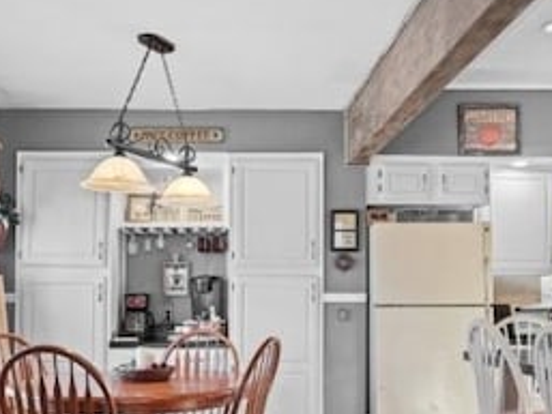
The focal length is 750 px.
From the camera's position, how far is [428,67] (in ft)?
10.6

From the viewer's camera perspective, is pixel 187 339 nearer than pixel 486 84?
Yes

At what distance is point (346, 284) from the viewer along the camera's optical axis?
5.02m

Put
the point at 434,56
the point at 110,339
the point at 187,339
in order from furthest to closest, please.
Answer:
the point at 110,339
the point at 187,339
the point at 434,56

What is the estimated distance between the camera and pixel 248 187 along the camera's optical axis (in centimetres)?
503

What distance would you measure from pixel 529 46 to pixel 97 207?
2767 millimetres

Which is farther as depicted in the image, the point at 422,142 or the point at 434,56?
the point at 422,142

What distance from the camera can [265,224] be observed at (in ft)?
16.4

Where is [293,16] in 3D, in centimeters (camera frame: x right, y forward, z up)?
(7, 354, 85)

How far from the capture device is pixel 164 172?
5.51m

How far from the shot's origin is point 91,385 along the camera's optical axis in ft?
9.64

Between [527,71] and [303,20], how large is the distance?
1818 millimetres

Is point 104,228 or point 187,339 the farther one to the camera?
point 104,228

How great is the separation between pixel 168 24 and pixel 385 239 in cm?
199

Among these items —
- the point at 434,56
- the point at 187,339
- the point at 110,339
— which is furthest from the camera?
the point at 110,339

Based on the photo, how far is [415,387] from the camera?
468 centimetres

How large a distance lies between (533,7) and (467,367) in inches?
86.5

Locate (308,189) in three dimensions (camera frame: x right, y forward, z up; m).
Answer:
(0.21, 5.05, 0.10)

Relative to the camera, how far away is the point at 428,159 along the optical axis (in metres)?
5.11

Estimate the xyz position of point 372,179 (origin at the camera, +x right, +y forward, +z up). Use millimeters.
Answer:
(641, 5119, 173)

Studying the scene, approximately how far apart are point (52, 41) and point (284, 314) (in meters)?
2.22

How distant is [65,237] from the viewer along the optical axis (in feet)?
16.1

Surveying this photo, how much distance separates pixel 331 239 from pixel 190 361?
1.35m
